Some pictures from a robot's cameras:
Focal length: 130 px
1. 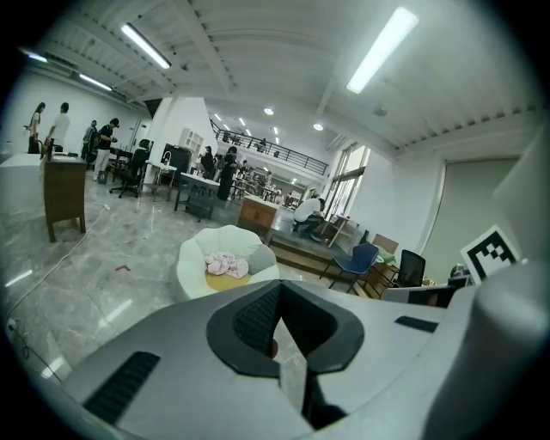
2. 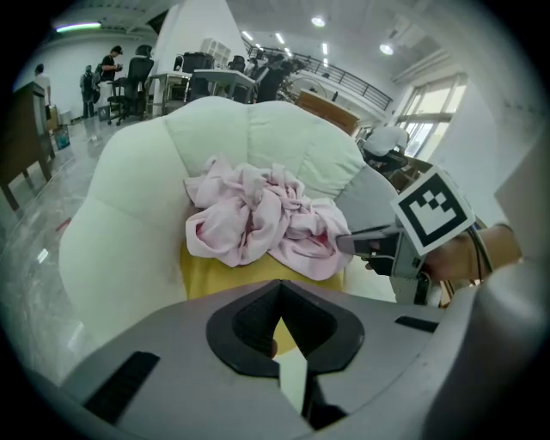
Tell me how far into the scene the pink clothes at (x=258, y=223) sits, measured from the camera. 20 cm.
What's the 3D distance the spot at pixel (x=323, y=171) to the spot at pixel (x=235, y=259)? 35 cm.
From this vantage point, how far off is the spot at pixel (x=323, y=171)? 38 cm.
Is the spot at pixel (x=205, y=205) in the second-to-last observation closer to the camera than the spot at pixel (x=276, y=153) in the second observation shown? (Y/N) N.
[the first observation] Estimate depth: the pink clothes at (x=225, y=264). 97 cm.
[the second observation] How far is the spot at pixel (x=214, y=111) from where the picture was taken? 26 cm.
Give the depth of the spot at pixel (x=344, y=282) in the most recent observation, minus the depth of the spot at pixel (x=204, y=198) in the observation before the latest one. -217 cm.
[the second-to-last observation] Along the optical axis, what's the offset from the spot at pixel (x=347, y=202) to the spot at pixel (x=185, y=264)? -368 cm.
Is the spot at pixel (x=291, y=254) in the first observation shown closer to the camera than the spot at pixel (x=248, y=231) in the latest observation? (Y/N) N.
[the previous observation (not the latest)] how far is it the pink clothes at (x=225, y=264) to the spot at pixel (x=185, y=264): 31 cm.
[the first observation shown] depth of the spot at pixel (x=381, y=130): 177 cm.
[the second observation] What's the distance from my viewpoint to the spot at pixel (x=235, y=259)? 20 cm.
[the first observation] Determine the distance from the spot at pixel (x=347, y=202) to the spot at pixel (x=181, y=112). 645 cm.
